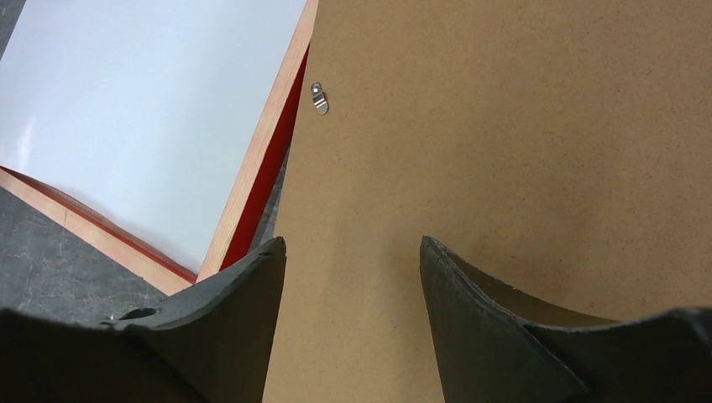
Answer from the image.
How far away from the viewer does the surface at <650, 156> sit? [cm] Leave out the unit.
15.1

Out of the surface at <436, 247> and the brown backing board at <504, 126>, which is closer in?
surface at <436, 247>

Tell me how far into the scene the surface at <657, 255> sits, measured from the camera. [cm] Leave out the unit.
14.6

